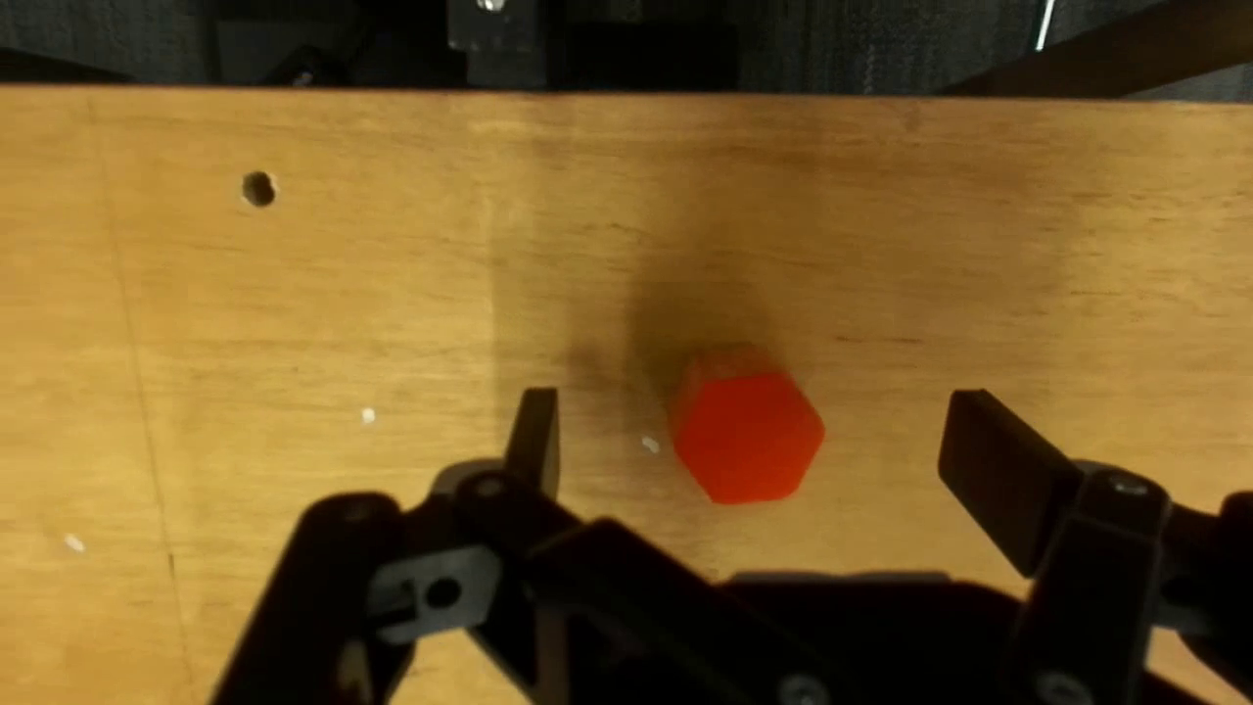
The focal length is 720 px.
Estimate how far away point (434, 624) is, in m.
0.113
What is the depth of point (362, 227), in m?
0.199
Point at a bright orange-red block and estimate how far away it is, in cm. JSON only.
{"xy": [746, 422], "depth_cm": 18.3}
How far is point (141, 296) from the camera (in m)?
0.202
